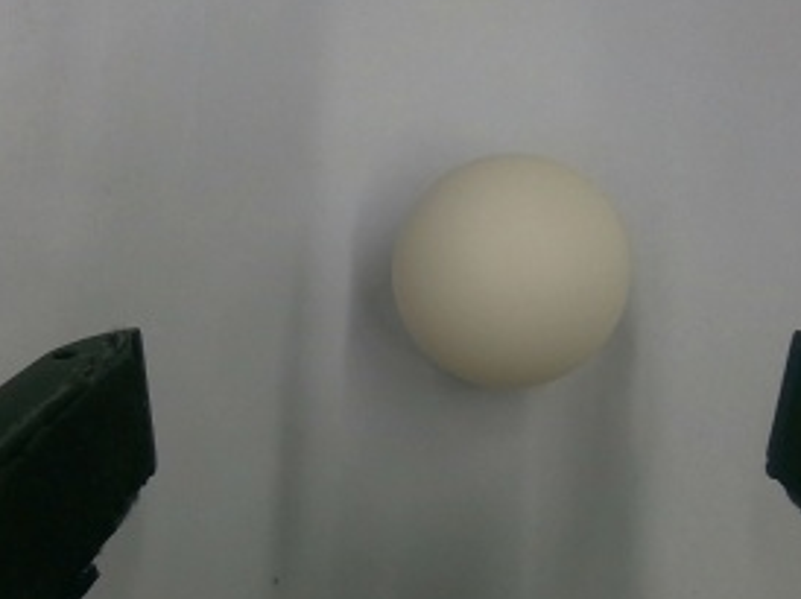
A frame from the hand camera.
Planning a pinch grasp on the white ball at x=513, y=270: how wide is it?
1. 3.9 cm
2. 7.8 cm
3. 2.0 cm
1. 3.9 cm
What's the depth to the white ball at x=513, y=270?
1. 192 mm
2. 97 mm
2. 97 mm
